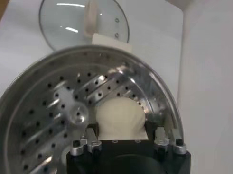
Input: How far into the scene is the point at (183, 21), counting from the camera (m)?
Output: 0.678 m.
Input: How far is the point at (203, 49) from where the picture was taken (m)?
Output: The camera is 0.542 m from the point at (203, 49).
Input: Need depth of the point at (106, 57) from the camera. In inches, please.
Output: Looks like 11.4 in.
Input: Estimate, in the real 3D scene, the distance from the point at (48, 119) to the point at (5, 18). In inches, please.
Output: My estimate is 13.3 in.
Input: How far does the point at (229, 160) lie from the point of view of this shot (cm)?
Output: Approximately 38.1 cm.
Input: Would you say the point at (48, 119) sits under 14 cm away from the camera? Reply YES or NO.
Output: NO
